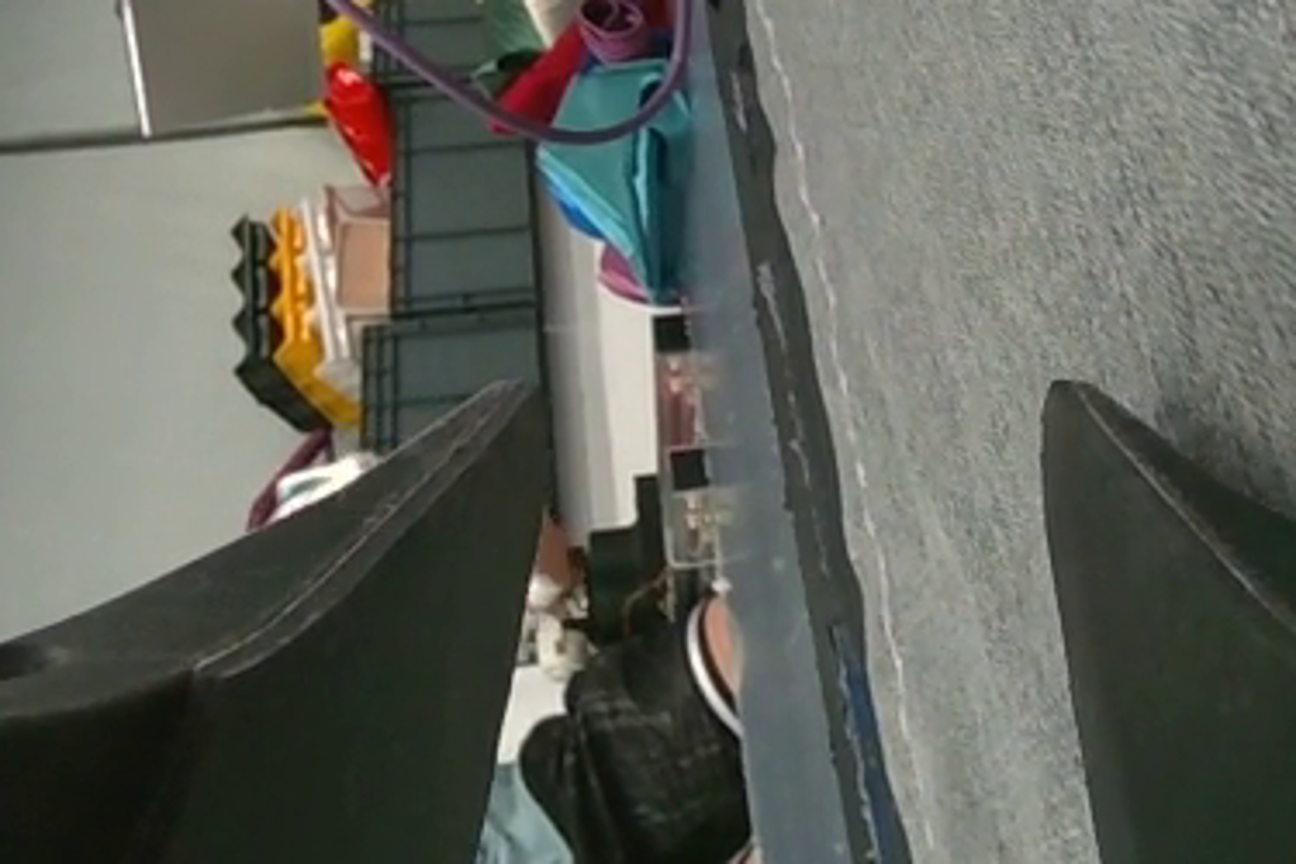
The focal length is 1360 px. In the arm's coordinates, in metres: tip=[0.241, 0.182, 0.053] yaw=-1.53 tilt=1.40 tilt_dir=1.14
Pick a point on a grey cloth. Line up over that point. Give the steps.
Grey cloth: pixel (1097, 139)
Spot straight below the gripper: (1150, 382)
Offset right in the picture ~ -0.020 m
Offset up in the picture ~ 0.022 m
Picture right, in the arm's axes = (cos(yaw), sin(yaw)) = (cos(-1.53), sin(-1.53)) = (0.041, -0.999)
Picture up, in the arm's axes = (-sin(yaw), cos(yaw)) = (0.999, 0.041)
Move = offset right * picture right + offset up * picture up = -0.020 * (0.041, -0.999) + 0.022 * (0.999, 0.041) = (0.021, 0.021) m
New position = tip + move = (0.241, 0.182) + (0.021, 0.021) = (0.262, 0.203) m
Length of the move = sqrt(0.021**2 + 0.021**2) = 0.030 m
Already lined up (within 0.02 m)? 0.030 >= 0.02, so no
